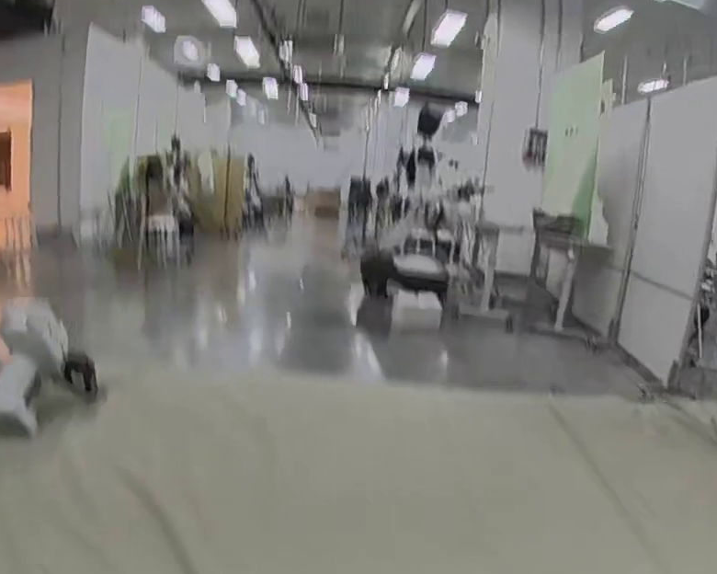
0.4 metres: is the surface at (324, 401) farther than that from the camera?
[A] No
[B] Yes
[B]
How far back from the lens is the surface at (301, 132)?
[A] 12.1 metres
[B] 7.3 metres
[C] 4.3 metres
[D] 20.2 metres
[B]
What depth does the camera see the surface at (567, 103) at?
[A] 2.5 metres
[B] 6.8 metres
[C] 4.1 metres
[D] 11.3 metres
[C]
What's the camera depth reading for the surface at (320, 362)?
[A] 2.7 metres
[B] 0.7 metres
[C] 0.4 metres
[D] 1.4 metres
[A]
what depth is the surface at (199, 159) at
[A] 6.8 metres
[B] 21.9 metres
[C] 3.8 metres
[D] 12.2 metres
[A]
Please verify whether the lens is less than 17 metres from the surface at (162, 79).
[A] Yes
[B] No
[A]
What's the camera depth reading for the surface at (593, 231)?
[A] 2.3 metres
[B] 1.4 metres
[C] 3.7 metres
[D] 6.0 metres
[C]
